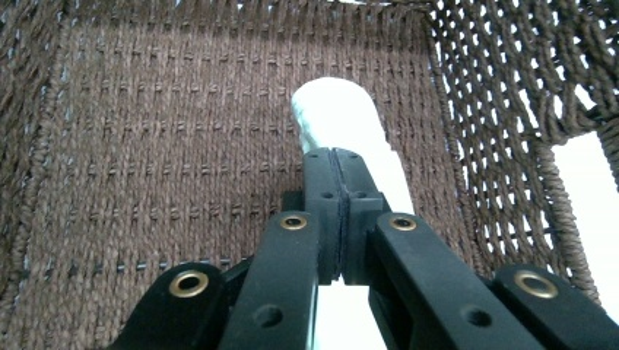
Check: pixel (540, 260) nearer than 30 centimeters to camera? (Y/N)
Y.
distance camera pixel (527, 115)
16.4 centimeters.
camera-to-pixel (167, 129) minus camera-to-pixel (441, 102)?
-4.5 centimeters.
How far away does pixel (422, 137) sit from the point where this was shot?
21.8 centimeters.
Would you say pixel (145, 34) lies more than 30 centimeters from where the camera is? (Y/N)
N.
